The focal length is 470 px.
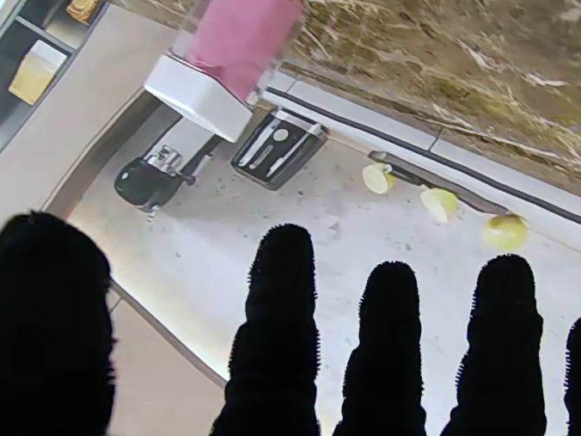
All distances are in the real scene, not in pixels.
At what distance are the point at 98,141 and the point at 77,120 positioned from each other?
8.5cm

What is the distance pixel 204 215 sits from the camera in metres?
0.64

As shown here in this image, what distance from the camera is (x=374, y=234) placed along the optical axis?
514 millimetres

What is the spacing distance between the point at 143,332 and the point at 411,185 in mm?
386

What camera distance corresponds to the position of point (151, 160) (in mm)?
725

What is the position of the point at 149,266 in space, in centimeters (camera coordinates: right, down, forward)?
(-18.5, 6.6, 65.6)

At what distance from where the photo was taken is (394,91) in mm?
464

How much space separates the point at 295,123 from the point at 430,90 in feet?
0.81

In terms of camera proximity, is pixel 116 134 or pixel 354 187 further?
pixel 116 134

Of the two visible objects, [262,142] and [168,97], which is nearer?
[168,97]

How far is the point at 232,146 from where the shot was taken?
664 mm

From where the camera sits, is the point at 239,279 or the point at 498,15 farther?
the point at 239,279

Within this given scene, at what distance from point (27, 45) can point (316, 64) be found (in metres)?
0.69

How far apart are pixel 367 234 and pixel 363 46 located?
0.650 ft

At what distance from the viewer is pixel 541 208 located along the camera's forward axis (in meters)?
0.45

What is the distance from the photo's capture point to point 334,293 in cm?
50.1

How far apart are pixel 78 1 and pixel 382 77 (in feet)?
2.44

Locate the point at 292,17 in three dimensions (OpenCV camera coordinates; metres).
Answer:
(0.004, -0.162, 0.394)

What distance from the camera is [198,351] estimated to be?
568 millimetres

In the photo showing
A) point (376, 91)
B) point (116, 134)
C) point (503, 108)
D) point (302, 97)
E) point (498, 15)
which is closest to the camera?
point (498, 15)

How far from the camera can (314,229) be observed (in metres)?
0.55

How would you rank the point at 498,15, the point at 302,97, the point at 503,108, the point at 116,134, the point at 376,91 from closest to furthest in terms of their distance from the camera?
the point at 498,15
the point at 503,108
the point at 376,91
the point at 302,97
the point at 116,134

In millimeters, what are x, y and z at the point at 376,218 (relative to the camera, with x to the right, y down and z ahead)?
(98, 1, 522)
